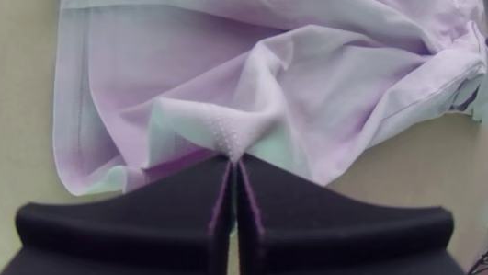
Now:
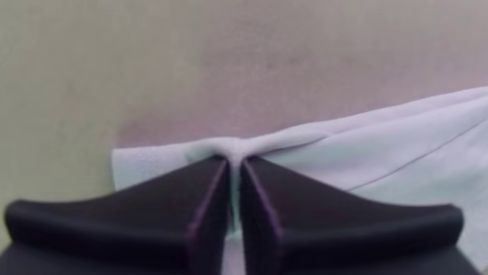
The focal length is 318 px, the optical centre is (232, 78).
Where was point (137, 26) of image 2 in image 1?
out of view
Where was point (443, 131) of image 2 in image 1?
out of view
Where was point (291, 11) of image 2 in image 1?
out of view
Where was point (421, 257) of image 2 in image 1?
on the gripper
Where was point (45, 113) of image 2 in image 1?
out of view
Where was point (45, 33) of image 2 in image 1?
out of view
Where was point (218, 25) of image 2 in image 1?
out of view
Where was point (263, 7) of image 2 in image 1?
out of view
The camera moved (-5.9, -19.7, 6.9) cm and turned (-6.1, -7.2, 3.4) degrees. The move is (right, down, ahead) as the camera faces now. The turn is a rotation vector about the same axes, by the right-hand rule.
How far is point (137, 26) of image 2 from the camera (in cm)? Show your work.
Match in image 1: out of view, so can't triangulate
Estimated depth ≈ 12.7 cm
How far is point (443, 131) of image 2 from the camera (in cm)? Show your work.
Match in image 1: out of view, so can't triangulate
Estimated depth ≈ 16.9 cm
